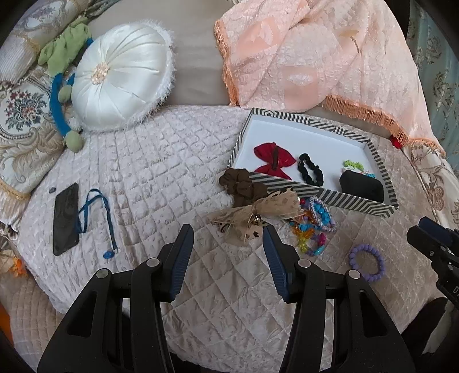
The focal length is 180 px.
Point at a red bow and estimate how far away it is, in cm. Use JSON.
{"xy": [278, 158], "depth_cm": 30.5}
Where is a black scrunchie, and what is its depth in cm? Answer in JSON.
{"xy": [305, 158], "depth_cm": 31.7}
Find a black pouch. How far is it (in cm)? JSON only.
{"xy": [357, 184], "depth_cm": 24.2}
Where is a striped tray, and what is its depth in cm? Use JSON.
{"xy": [332, 197], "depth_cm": 24.3}
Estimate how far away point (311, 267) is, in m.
0.07
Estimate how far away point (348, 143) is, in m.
0.38
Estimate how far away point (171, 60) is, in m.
0.38
